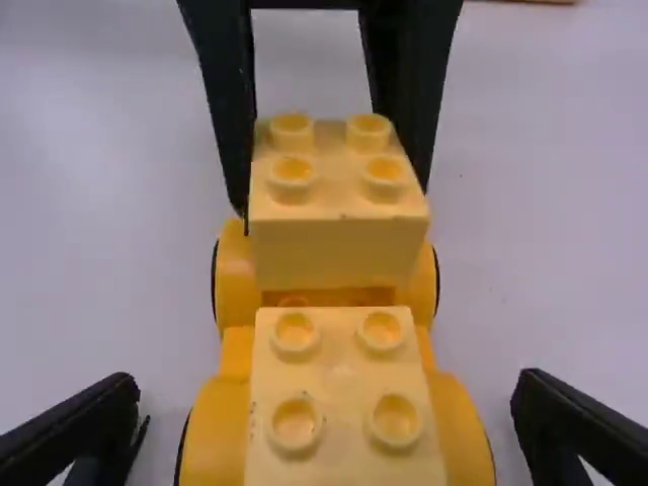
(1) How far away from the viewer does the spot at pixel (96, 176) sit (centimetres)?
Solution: about 16.7 centimetres
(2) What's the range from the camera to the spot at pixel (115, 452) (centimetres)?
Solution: about 8.5 centimetres
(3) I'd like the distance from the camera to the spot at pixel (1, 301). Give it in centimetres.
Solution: about 12.5 centimetres
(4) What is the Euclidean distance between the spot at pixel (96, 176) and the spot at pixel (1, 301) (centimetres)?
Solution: about 6.3 centimetres
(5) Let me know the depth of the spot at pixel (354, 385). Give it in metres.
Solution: about 0.069 metres
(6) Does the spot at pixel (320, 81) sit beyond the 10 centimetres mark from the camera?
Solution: yes
